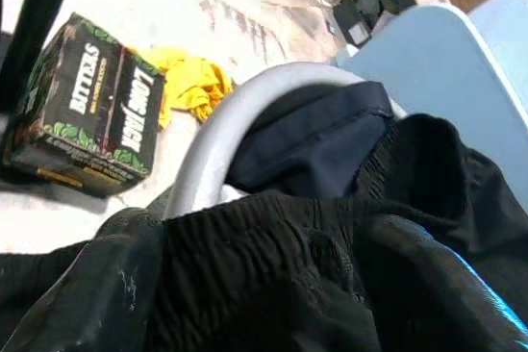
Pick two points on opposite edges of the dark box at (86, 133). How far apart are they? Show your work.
Real size: about 27.4 cm
Opposite edges: (66, 184), (121, 45)
Size in pixels = sqrt((121 - 66)^2 + (184 - 45)^2) = 149 px
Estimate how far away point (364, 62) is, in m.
0.357
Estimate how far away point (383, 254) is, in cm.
9.5
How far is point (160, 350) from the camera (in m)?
0.095
